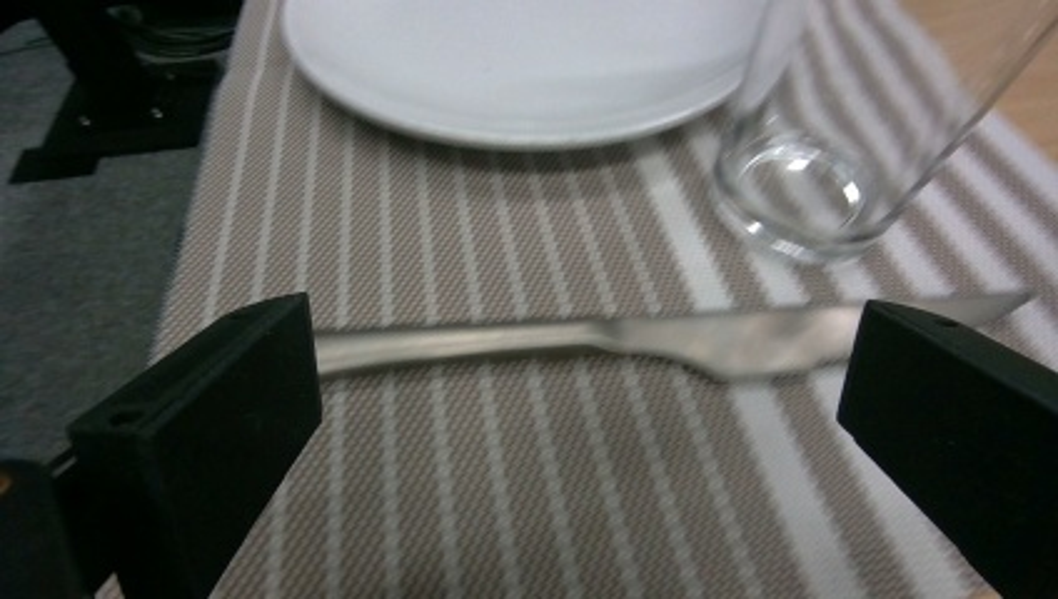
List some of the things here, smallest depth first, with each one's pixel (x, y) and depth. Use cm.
- striped placemat: [590, 475], 12.9 cm
- clear drinking glass: [842, 111], 13.0 cm
- silver table knife: [767, 343], 14.6 cm
- white plate: [465, 73], 21.6 cm

